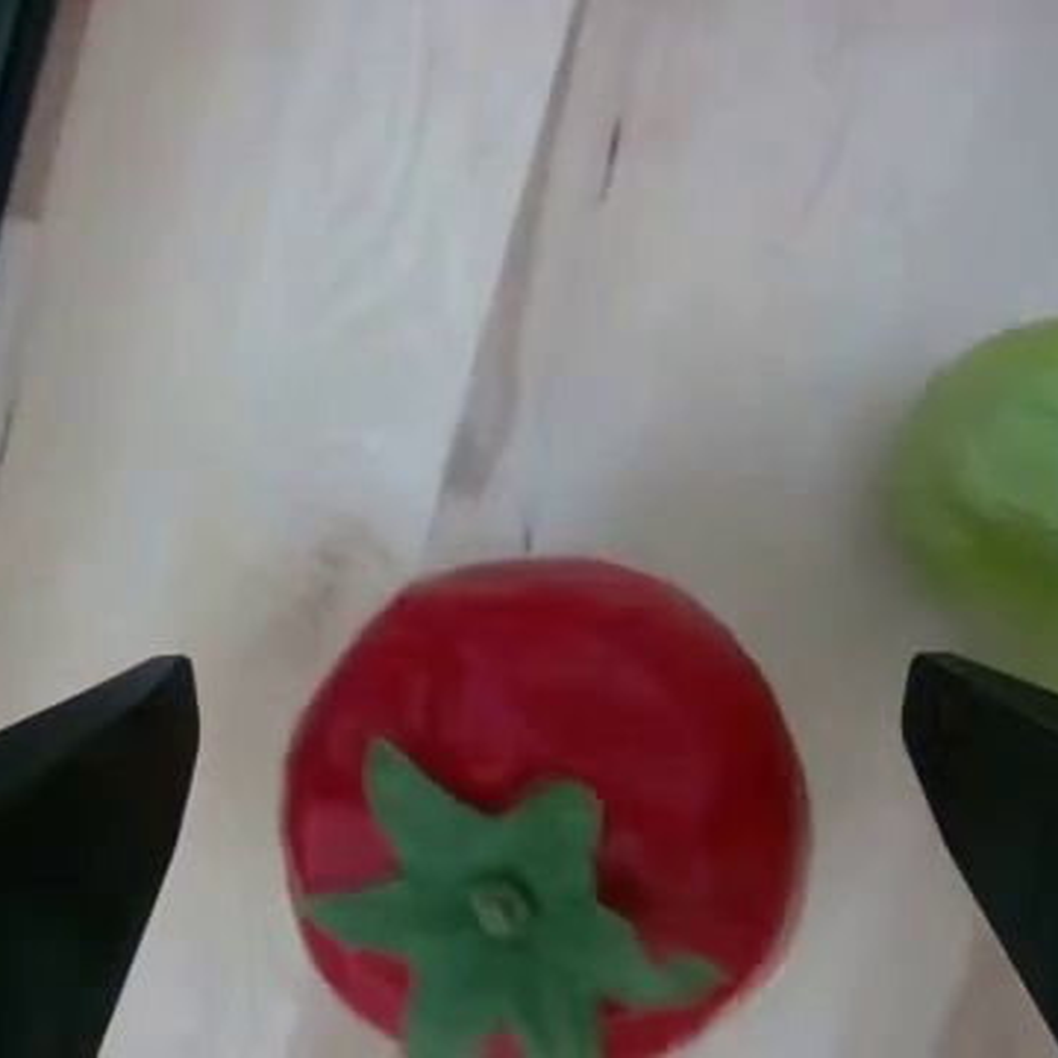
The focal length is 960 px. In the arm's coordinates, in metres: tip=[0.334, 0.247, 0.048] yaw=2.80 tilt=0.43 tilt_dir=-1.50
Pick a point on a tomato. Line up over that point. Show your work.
Tomato: at (539, 800)
Going straight down, the gripper lands at: (552, 704)
Error right in the image ~ -0.001 m
Error up in the image ~ -0.009 m
Image right, in the arm's axes = (cos(yaw), sin(yaw)) = (cos(2.80), sin(2.80)) = (-0.942, 0.335)
Image up, in the arm's axes = (-sin(yaw), cos(yaw)) = (-0.335, -0.942)
Move = error right * image right + error up * image up = -0.001 * (-0.942, 0.335) + (-0.009) * (-0.335, -0.942) = (0.004, 0.008) m
New position = tip + move = (0.334, 0.247) + (0.004, 0.008) = (0.338, 0.255) m
Length of the move = sqrt(0.004**2 + 0.008**2) = 0.009 m
Already lined up (within 0.02 m)? 0.009 < 0.02, so yes
